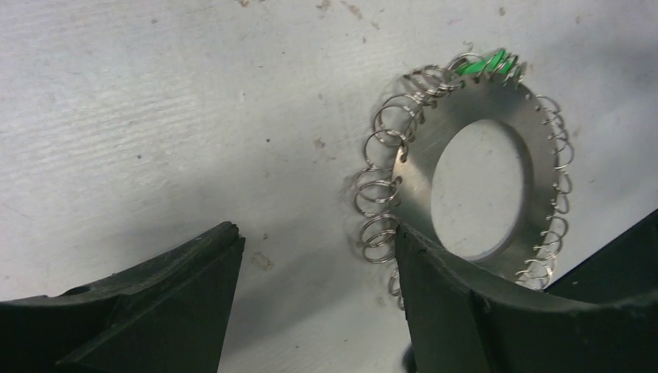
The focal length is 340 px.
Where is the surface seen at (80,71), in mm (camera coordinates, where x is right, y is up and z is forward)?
(-94, 46, 127)

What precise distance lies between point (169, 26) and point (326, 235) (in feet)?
0.382

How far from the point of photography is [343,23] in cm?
16.8

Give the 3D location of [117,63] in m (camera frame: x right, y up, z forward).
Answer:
(-0.083, 0.050, 0.131)

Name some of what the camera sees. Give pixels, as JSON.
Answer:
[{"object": "ring", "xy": [465, 101]}]

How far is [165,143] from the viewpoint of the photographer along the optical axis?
0.458ft

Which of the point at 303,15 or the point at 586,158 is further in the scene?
the point at 586,158

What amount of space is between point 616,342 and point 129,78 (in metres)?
0.160

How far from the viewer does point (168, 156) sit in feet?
0.460

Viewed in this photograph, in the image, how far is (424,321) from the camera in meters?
0.104

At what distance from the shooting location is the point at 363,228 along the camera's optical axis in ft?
0.587

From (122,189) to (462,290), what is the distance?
12.9 cm

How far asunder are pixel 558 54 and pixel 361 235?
195mm

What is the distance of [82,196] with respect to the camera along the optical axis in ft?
0.423

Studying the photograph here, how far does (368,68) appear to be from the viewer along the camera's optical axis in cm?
17.5

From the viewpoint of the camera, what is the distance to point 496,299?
0.066 metres

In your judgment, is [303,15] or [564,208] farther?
[564,208]

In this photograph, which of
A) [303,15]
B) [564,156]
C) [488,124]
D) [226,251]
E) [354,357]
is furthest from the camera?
[564,156]
